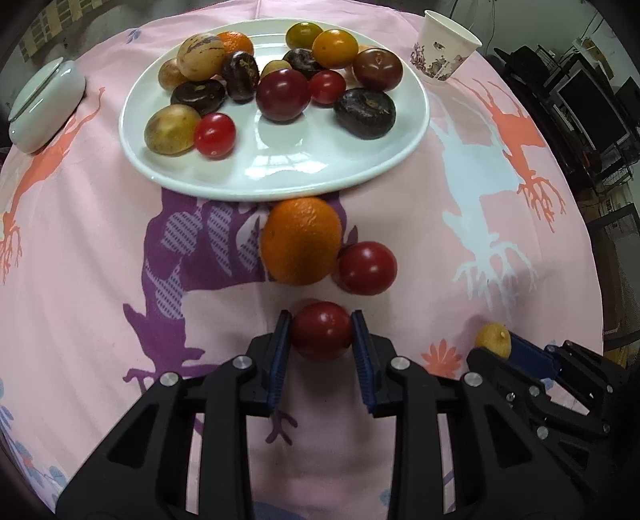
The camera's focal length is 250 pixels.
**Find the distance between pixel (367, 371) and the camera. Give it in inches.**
The camera is 3.0 in from pixel (367, 371).

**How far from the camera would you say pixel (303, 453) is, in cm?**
Depth: 11.0 cm.

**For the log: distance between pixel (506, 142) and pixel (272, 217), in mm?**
~274 mm

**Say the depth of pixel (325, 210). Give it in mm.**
Around 113 mm.

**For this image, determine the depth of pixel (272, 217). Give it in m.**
It's about 0.117 m away.

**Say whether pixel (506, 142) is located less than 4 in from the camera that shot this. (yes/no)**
no

